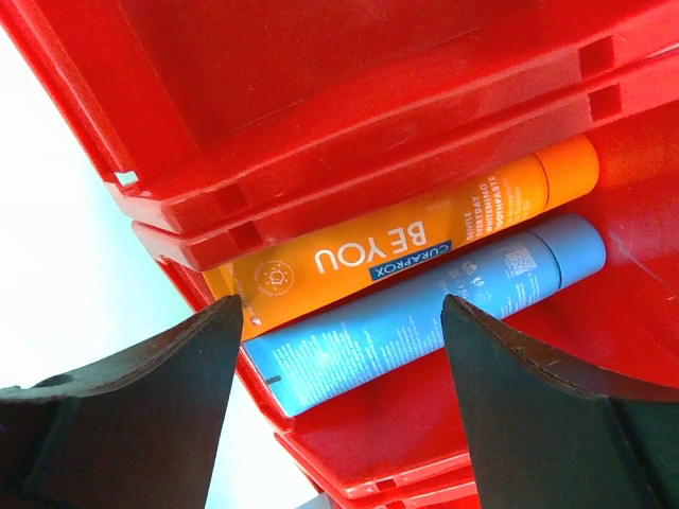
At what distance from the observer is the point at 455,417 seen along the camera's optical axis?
0.530ft

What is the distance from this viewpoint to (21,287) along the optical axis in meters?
0.199

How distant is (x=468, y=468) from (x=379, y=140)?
12.5cm

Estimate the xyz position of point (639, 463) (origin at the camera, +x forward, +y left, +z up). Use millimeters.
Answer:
(55, -40, -28)

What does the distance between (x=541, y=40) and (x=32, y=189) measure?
199mm

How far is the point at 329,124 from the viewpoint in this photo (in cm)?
10.7

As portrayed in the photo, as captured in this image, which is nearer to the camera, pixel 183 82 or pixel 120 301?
pixel 183 82

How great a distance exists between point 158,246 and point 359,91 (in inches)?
3.19

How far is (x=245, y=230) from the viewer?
0.346 ft

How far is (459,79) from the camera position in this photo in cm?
9.9

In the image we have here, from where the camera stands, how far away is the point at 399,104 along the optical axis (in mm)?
99

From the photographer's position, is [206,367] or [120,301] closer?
[206,367]

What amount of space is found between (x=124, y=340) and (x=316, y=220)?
0.164 m

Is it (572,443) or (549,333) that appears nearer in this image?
(572,443)

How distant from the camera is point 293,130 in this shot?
119 mm

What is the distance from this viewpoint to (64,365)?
0.730 ft

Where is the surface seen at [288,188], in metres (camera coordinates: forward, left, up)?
(0.103, 0.014, 0.017)

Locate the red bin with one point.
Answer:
(319, 106)
